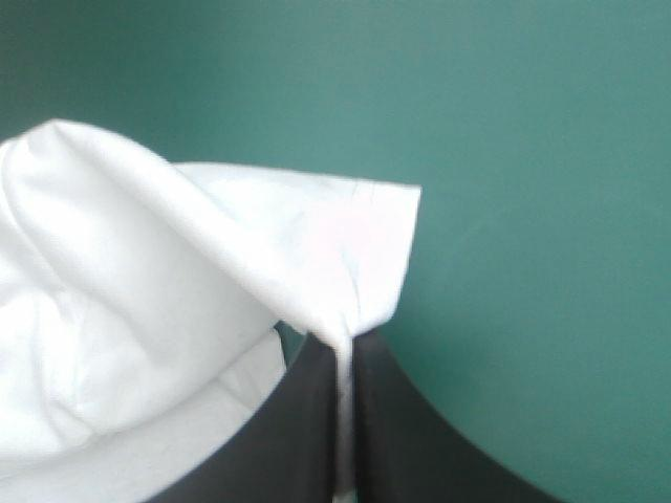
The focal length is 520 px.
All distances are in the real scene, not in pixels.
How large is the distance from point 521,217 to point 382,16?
105 mm

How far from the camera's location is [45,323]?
0.618 ft

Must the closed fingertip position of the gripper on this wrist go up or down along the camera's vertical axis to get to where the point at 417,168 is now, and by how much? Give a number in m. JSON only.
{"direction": "up", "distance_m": 0.057}

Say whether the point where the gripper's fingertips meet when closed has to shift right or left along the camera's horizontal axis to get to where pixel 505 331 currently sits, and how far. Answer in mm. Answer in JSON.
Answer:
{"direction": "right", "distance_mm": 64}

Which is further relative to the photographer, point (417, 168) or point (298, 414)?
point (417, 168)

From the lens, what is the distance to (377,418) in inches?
3.16

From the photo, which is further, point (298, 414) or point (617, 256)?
point (617, 256)

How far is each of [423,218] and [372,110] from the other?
0.051 meters

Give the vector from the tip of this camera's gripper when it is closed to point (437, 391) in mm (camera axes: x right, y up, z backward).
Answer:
(38, -30, -75)

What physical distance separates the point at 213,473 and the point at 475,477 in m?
0.032

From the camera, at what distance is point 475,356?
7.83 inches

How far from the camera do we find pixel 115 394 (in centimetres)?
18.5

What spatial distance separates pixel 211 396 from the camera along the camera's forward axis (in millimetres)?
193

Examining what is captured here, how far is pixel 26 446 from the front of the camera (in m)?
0.183

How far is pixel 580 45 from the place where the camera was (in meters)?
0.221

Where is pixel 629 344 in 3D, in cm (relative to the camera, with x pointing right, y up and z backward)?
(11.1, -4.4, -19.7)

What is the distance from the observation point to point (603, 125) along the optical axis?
0.214 metres

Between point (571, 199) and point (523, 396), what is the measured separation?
79mm

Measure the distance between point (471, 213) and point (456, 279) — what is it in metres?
0.028

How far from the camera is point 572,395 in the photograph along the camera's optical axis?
0.195 meters

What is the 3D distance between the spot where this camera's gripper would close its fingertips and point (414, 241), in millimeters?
95

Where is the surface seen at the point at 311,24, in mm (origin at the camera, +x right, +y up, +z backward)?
(-10, 89, -228)

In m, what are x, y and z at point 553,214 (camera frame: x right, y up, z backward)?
(0.087, 0.005, -0.208)

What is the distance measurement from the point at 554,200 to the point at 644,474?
10.5cm
